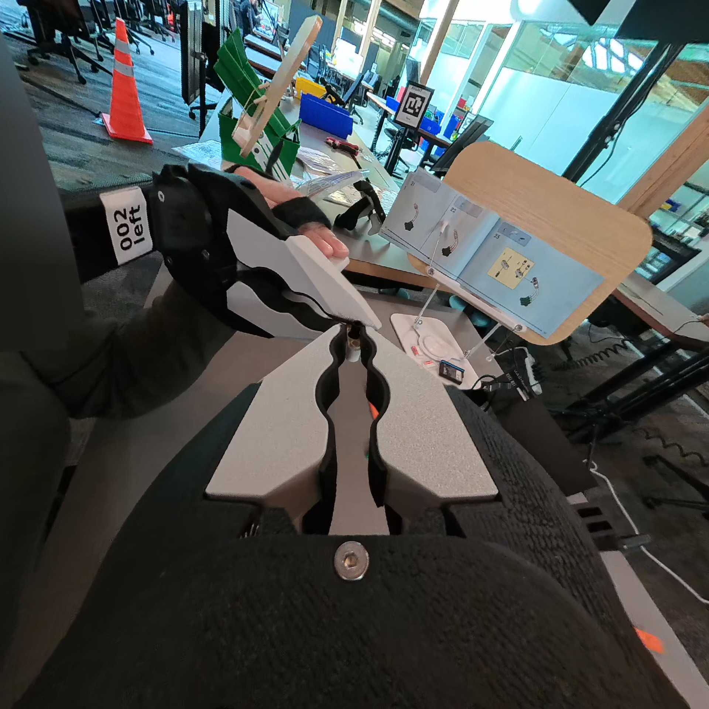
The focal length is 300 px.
**Which is nearer to us in this shot, the spot at pixel column 158, row 379 or the spot at pixel column 649, row 324?**
the spot at pixel column 158, row 379

**Estimate the real-world distance between the spot at pixel column 679, row 651 and the spot at pixel column 158, row 379. Roughly is fine.**
roughly 76 cm

**What's the spatial distance between the spot at pixel column 527, row 88 and the spot at pixel column 382, row 513? Roughly is fine.**
roughly 661 cm

**Camera-to-spot at pixel column 382, row 513 range? Roughly is fine.**
roughly 40 cm

**Which is closer to the camera if you compare the spot at pixel column 679, row 651 and the spot at pixel column 527, row 88?**
the spot at pixel column 679, row 651

**Find how much deeper the spot at pixel column 677, row 597 is than the spot at pixel column 133, row 488 in this image. Roughly is fine.**
roughly 96 cm

